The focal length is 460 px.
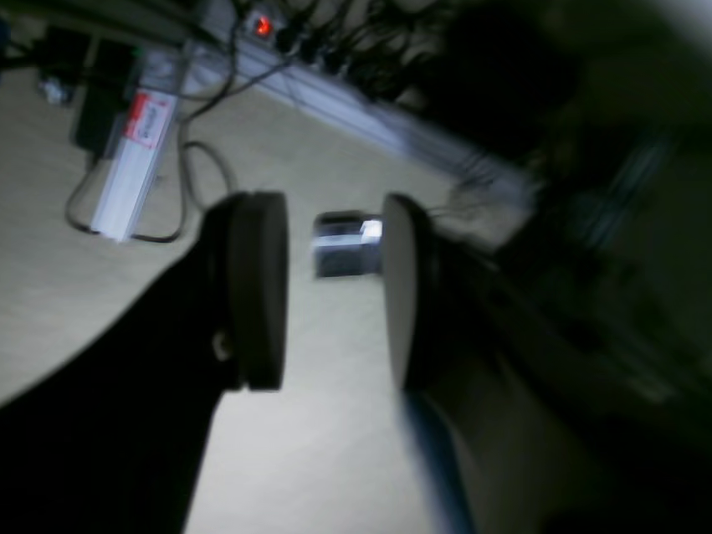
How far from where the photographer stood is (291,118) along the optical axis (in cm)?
82.6

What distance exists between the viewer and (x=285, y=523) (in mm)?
1119

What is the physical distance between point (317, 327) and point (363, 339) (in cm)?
10.4

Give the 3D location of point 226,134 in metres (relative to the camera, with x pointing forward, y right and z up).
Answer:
(0.822, -0.237, 0.242)

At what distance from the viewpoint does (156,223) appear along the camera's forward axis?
882mm

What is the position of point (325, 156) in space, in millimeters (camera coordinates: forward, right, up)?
(860, -60, 209)

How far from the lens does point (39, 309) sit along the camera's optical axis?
0.958m

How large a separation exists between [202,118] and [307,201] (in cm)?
24.3

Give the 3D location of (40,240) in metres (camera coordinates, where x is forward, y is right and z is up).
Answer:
(0.909, -0.650, 0.054)

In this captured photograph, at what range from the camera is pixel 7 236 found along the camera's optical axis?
899 mm

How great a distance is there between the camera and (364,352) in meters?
1.004

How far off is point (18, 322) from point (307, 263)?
650 mm

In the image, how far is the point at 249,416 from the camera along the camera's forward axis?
1010 millimetres

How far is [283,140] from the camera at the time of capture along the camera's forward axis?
33.14 inches

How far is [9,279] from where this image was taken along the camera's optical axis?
93.0 cm
